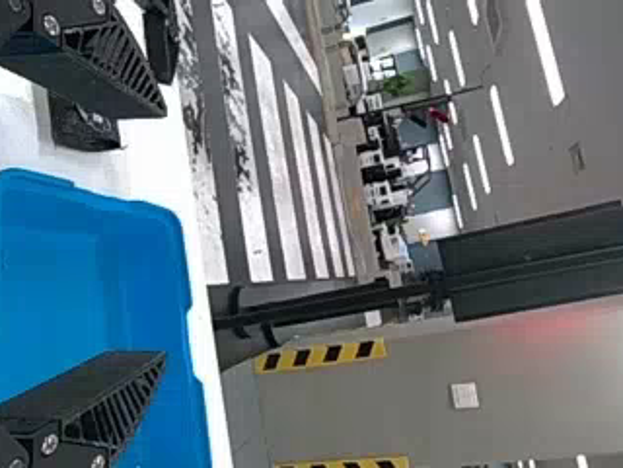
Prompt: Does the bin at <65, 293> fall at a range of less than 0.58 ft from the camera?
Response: No.

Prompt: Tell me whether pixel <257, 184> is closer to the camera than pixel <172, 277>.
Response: No.

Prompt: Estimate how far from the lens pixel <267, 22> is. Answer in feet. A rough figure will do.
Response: Roughly 15 ft.

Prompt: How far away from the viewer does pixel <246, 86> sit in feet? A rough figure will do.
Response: Roughly 11 ft.

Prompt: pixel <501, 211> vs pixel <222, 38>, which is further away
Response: Pixel <501, 211>.

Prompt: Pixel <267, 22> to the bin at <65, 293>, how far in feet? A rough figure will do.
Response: Roughly 15 ft.

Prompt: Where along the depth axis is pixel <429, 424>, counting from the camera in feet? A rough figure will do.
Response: Roughly 7 ft.

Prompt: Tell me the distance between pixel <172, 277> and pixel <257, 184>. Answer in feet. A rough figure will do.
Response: Roughly 9 ft.

